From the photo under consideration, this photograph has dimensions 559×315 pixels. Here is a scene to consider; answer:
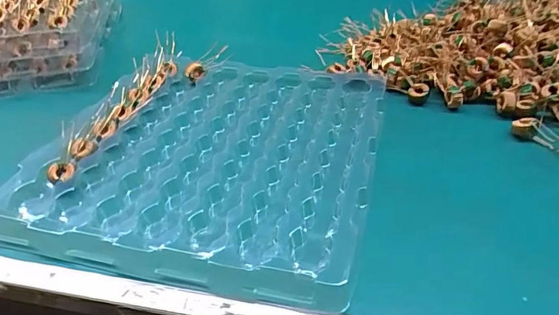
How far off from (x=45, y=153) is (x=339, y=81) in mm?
295

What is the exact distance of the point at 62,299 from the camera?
0.971 ft

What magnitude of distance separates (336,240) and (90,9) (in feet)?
1.496

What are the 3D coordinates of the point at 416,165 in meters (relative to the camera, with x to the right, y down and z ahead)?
(0.123, 0.007, 0.399)

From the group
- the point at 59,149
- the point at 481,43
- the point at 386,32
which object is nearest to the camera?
the point at 59,149

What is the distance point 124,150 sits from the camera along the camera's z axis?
0.416 meters

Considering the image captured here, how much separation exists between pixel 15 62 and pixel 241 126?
29.4cm

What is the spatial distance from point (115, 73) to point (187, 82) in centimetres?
10.8

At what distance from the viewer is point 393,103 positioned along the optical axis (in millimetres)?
470

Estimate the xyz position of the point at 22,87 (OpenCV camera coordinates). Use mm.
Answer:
(-294, -80, 514)

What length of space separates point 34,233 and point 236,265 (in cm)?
15.3

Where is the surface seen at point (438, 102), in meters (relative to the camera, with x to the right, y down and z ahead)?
(0.167, -0.058, 0.467)

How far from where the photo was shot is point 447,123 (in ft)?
1.422

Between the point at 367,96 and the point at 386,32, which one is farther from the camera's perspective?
the point at 386,32

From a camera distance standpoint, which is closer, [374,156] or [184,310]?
[184,310]

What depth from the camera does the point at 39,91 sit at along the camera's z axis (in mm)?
511

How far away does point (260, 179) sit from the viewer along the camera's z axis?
360 mm

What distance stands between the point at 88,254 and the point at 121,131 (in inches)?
5.53

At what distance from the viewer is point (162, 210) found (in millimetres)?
347

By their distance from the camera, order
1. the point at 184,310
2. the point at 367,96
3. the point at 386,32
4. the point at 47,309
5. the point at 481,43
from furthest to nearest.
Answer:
the point at 386,32 → the point at 481,43 → the point at 367,96 → the point at 47,309 → the point at 184,310

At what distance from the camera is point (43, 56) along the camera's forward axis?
1.683 ft

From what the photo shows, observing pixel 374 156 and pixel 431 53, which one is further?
pixel 431 53

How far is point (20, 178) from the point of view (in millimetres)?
373
